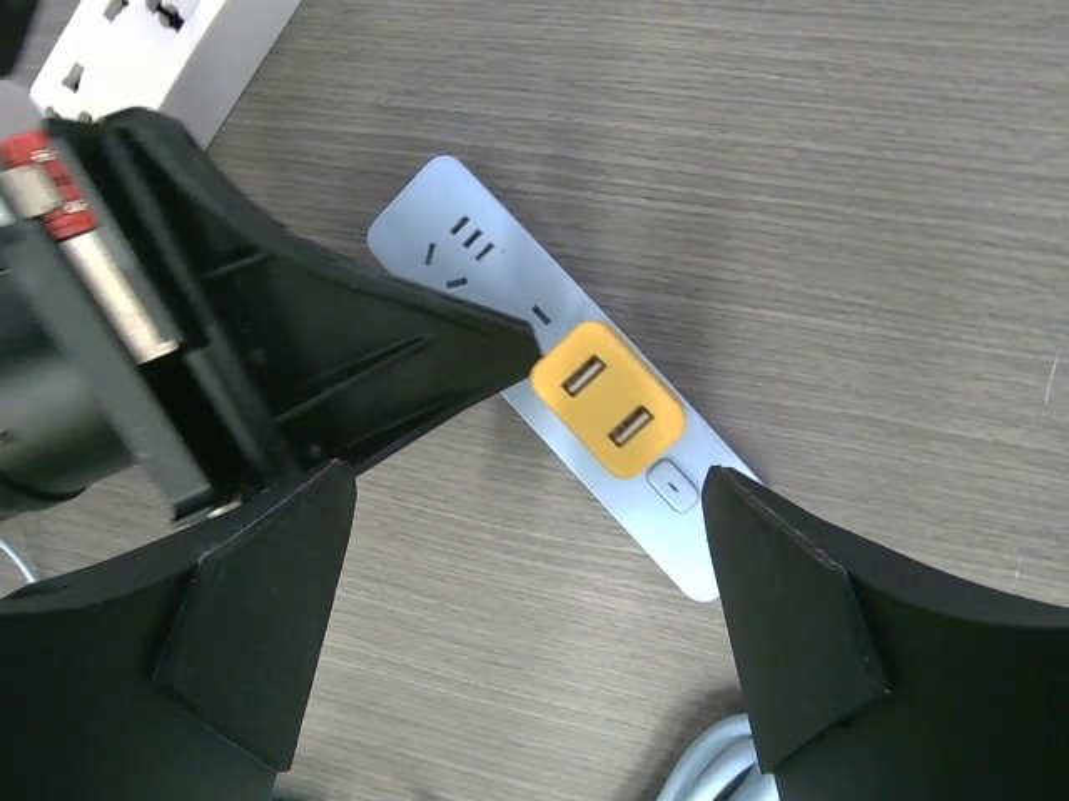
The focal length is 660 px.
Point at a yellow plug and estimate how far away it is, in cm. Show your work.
Location: (592, 379)
Endpoints: (559, 344), (661, 453)
Size in pixels = √((661 - 559)² + (453 - 344)²) = 149 px
True size ≈ 3.9 cm
Depth = focal length · true size / size in pixels = 660 · 3.9 / 149 = 17.3 cm
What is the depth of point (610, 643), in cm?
25.2
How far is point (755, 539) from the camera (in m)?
0.113
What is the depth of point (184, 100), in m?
0.241
